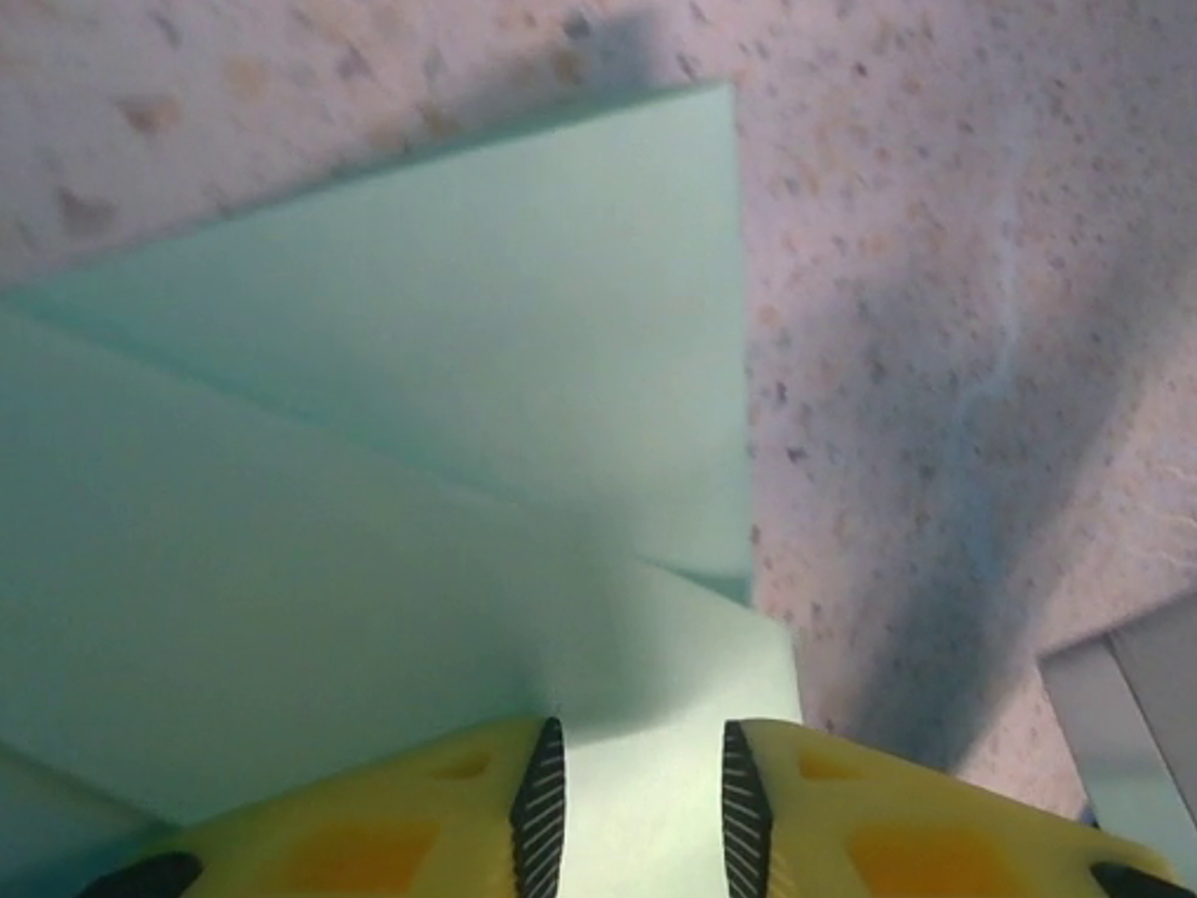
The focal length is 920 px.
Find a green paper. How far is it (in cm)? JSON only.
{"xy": [189, 598], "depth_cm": 6.3}
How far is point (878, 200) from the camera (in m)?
0.121
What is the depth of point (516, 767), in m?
0.077
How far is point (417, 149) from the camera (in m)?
0.070
